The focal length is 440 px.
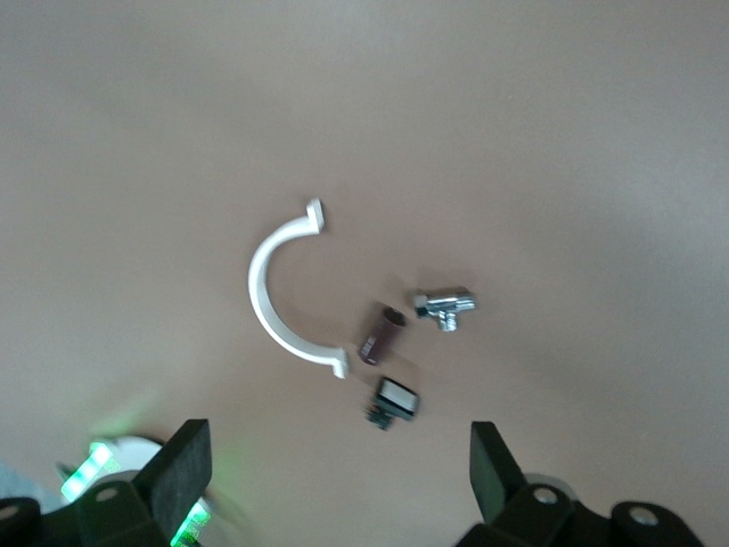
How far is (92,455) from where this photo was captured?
0.640m

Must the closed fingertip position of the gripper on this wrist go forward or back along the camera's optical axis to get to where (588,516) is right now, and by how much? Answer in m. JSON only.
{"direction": "back", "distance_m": 0.059}

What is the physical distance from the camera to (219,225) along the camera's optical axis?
18.95 inches

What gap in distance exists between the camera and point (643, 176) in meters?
0.384

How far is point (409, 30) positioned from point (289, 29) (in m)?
0.107

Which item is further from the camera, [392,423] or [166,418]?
[166,418]

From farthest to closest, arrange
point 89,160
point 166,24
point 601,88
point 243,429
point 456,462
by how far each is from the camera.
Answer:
point 243,429
point 456,462
point 89,160
point 166,24
point 601,88

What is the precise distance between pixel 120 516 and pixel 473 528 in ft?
0.247

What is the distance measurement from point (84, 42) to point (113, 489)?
48.4 cm

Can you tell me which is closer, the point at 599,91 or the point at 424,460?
the point at 599,91

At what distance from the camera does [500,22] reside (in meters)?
0.360

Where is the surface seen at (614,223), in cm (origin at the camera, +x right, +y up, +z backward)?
(22.7, 5.0, -40.3)

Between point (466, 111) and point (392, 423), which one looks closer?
point (466, 111)

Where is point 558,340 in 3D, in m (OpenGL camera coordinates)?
(0.198, -0.064, -0.458)

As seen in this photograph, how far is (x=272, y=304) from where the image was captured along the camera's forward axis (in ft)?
1.666

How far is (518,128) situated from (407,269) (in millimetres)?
170

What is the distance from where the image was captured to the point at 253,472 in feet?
2.044

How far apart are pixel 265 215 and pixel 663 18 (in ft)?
1.260

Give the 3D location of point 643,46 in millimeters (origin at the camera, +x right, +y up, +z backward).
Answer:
(219, 185, -348)

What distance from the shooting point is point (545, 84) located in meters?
0.371

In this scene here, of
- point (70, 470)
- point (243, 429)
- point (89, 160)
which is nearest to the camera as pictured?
point (89, 160)

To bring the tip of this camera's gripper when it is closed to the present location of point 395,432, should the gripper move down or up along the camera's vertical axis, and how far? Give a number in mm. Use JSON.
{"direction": "down", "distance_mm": 129}

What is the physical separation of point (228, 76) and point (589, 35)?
318 millimetres

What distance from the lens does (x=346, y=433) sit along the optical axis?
562mm

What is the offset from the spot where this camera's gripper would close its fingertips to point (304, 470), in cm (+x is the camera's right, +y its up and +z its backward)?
(-7.6, -20.0, -43.7)

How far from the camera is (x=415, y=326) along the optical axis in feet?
1.587

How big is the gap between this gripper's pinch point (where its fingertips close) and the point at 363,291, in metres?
0.319
